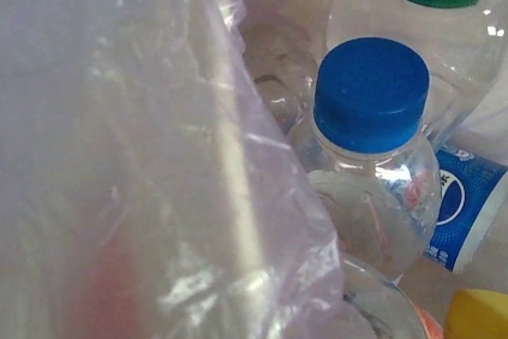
Is the horizontal gap from the blue-capped bottle located at (364,150) to the left edge bigger than half the image width? Answer: Yes.
If you covered the half of the photo that doesn't show the blue-capped bottle located at (364,150), which half would stay visible, right or left? Answer: Right.
